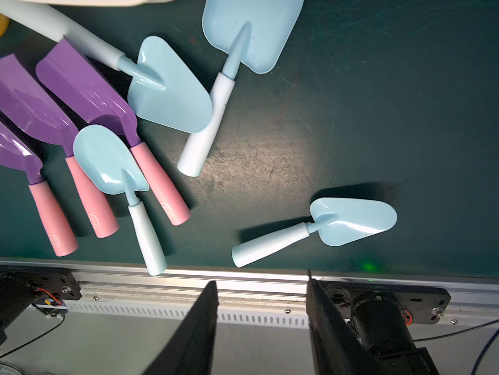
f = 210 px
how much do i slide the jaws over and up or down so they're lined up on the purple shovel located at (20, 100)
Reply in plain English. Adjust 24.7cm left and 5.7cm up.
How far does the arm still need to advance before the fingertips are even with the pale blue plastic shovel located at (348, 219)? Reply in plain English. 14.0cm along the approach axis.
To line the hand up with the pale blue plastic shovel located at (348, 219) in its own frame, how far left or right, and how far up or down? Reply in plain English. Move the gripper 10.5cm right and 6.5cm down.
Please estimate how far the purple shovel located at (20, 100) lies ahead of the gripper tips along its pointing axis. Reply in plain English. Roughly 16.0cm.
